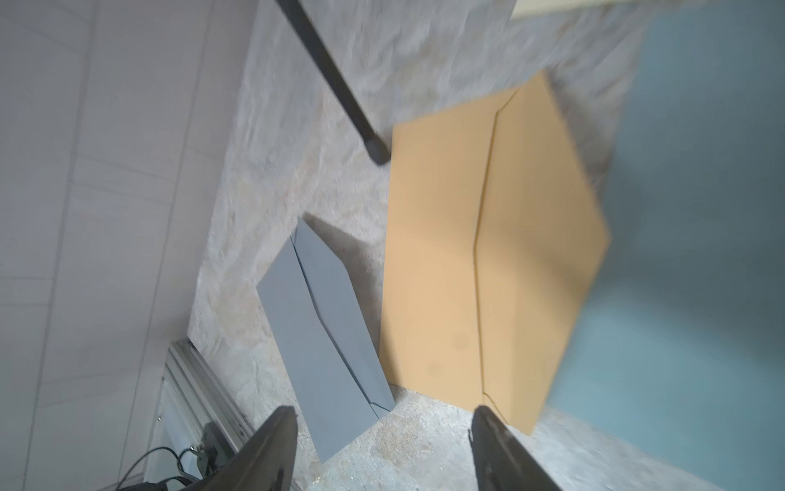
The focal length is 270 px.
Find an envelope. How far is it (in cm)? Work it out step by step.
Location: (497, 244)
Endpoints: (385, 242), (602, 257)
Size in the image = √((602 − 385)² + (257 − 242)²) = 218 px
Actual size ≈ 15.7 cm
Depth = focal length × actual size / size in the image = 270 × 15.7 / 218 = 19.4 cm
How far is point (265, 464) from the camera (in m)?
0.071
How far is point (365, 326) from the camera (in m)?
0.256
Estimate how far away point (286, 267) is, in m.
0.344
